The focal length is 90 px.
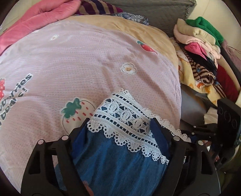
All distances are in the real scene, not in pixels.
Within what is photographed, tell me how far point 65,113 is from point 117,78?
10.4 centimetres

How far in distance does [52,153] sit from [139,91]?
15.7 cm

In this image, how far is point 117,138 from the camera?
0.10m

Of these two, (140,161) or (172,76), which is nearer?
(140,161)

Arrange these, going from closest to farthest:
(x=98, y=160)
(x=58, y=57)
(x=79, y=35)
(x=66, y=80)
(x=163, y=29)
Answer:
(x=98, y=160) → (x=66, y=80) → (x=58, y=57) → (x=79, y=35) → (x=163, y=29)

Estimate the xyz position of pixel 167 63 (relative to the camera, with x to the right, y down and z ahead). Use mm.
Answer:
(143, -97, 242)

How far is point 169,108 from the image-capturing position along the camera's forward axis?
0.546ft

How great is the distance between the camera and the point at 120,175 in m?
0.07

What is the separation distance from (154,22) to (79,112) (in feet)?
3.46

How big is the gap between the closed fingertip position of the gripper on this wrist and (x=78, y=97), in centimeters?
7.1

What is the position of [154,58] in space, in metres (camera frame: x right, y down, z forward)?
(0.091, -0.101, 0.224)

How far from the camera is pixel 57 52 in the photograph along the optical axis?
16.9 centimetres

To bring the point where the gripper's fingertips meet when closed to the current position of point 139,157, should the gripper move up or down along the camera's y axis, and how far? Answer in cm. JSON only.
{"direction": "down", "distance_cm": 3.6}

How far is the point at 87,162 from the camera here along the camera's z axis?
0.07 metres

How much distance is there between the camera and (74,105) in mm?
124

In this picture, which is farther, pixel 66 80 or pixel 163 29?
pixel 163 29

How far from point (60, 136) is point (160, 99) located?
0.18m

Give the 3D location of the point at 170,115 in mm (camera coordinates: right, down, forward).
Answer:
(98, 38, 159)

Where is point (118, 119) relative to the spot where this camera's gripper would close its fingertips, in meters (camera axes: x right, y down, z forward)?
(-0.002, -0.008, -0.029)

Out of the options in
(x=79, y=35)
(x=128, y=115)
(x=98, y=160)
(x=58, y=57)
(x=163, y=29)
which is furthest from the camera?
(x=163, y=29)

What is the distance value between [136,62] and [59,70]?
0.550ft

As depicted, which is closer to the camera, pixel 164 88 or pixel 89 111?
pixel 89 111

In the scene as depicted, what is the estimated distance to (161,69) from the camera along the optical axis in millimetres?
213

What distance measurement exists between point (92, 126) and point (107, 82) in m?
0.09

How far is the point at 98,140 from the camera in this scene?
0.09 meters

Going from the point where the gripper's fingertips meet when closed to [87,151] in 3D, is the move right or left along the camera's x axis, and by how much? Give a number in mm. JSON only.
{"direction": "left", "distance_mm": 35}

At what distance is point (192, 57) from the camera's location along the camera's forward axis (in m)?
0.42
